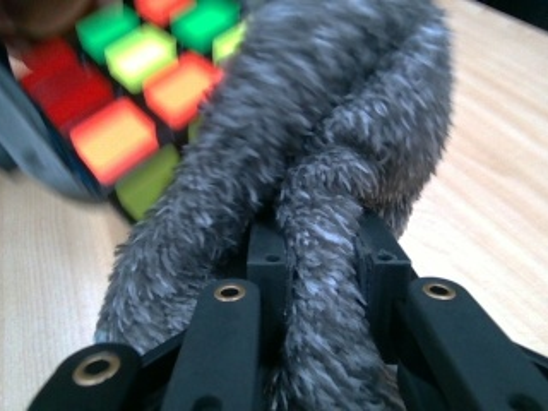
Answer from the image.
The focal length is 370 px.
Query: For this image, determine the depth of the grey fuzzy cloth seen at (x=321, y=172). Round it. Say it as you would aloud.
Result: nine centimetres
Query: What is the distance between the camera and the surface at (x=208, y=161)? Round it. Say it as you would aloud.
Result: eight centimetres
Query: Measure the surface at (x=321, y=209) to the grey fuzzy cloth seen at (x=321, y=172), straight line. Round it. Say it as you would aloud.
Result: one centimetre
Query: Could you estimate how far the surface at (x=12, y=394) is from the camera? Round it. Say it as you would aloud.
Result: seventeen centimetres
Query: farther from camera: the surface at (x=495, y=290) or the surface at (x=393, y=369)?
Result: the surface at (x=495, y=290)
Query: How far away does the surface at (x=213, y=201) sit from the point where this was shot? Round it. Say it as you would aloud.
Result: eight centimetres
